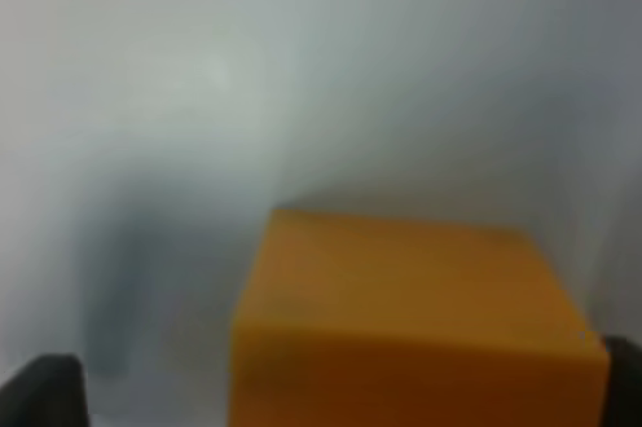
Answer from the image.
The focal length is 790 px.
Operator: the orange cube relative to the jaws, all three axes please
Give it in inches.
Robot: right: 0.4, up: 0.9, back: 1.0
